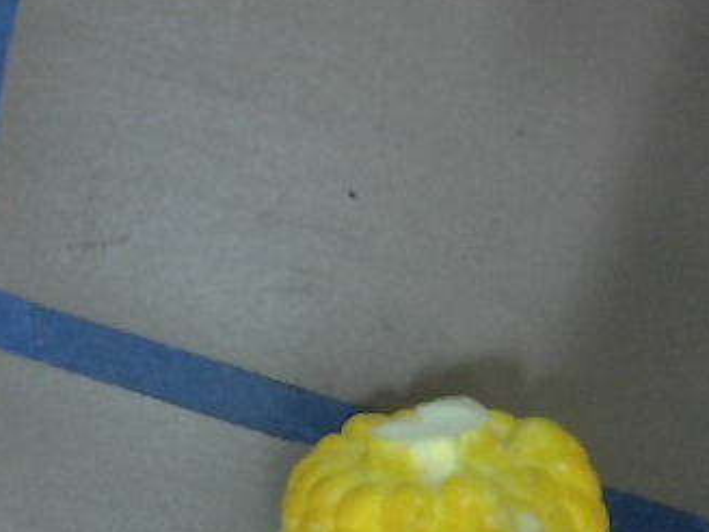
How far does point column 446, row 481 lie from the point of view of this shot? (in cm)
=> around 13.5 cm
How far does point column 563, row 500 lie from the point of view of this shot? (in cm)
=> around 13.5 cm
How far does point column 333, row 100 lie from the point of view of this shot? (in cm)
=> around 16.4 cm
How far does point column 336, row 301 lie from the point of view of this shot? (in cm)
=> around 16.9 cm
